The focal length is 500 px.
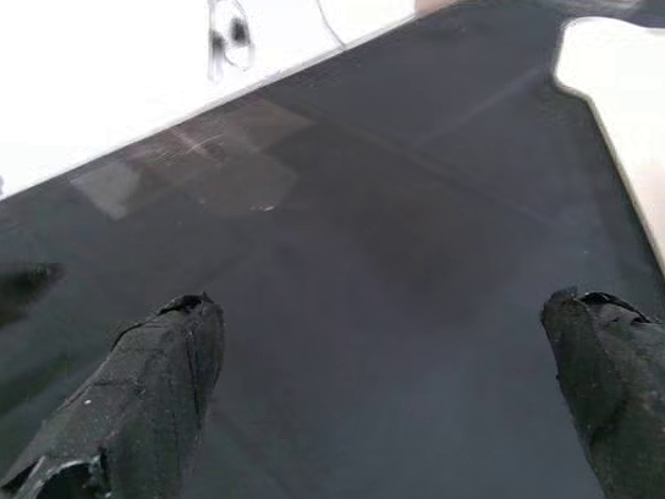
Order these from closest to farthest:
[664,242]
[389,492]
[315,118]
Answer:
[389,492]
[664,242]
[315,118]

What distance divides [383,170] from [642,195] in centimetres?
16.2

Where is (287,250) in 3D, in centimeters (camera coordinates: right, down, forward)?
(-2.6, 0.0, 29.1)

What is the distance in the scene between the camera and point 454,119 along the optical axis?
1.260 feet

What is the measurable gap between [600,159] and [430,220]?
0.136 m

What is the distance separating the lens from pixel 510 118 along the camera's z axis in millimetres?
381

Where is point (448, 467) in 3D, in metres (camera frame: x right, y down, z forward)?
(0.046, 0.087, 0.195)

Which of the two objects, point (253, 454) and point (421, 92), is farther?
point (421, 92)

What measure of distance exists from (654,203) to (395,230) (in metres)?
0.153

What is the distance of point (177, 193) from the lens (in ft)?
1.104

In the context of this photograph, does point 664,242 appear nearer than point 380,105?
Yes

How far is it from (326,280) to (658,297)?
0.173 m

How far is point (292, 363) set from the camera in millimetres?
235

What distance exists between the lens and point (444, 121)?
38.2cm

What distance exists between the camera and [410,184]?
1.081ft

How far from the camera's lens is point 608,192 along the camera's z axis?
311mm

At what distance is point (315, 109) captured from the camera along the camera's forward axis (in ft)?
1.340

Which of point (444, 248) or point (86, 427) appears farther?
point (444, 248)

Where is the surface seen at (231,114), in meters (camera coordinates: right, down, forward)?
(-0.083, -0.112, 0.411)

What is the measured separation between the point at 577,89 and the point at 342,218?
242mm

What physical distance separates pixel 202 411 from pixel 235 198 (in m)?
0.251

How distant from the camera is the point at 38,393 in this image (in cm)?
22.8

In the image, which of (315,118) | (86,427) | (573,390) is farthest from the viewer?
(315,118)
